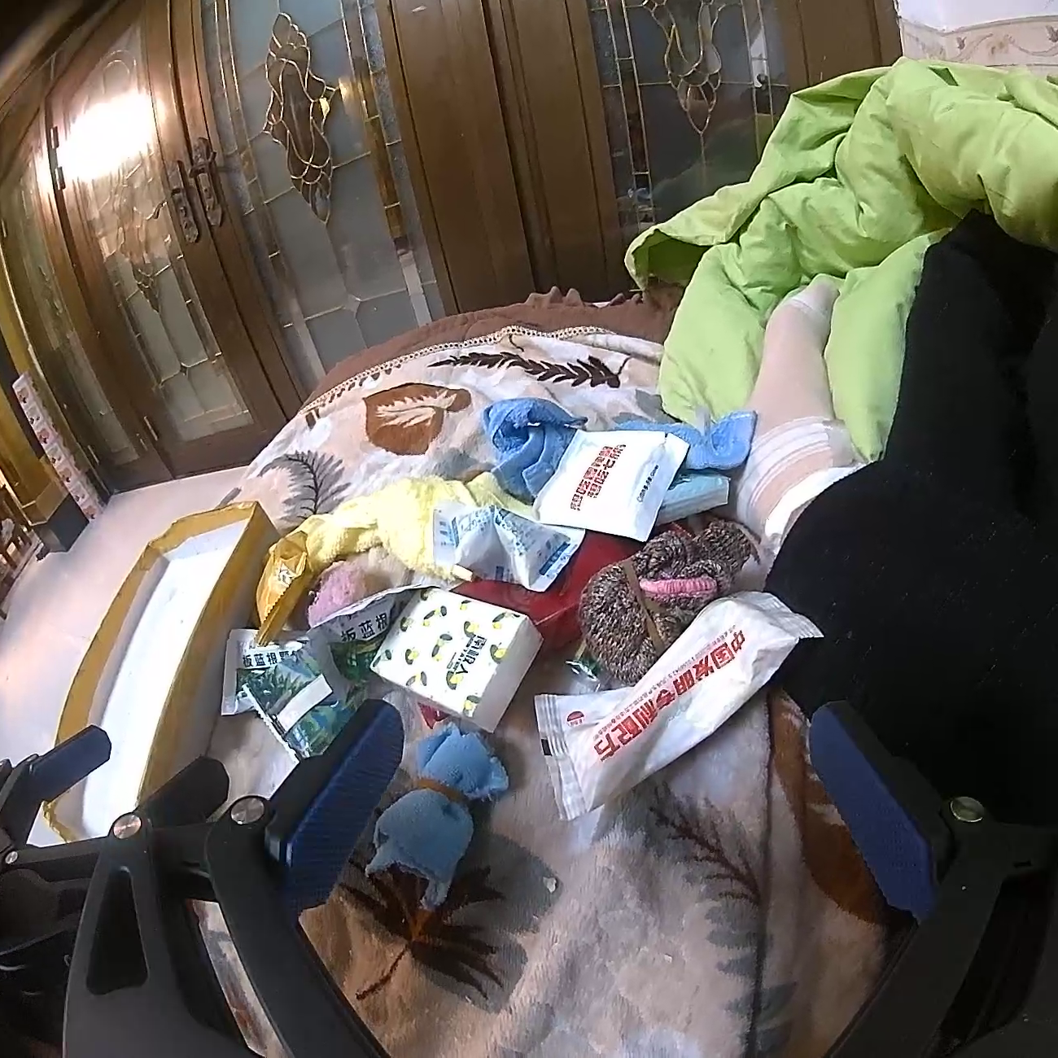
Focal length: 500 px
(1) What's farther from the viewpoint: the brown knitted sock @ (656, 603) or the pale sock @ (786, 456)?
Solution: The pale sock.
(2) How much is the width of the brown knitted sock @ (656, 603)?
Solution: Approximately 4.0 cm.
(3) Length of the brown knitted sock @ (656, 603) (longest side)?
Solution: Approximately 9.0 cm.
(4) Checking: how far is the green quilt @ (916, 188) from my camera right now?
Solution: Approximately 25.0 cm.
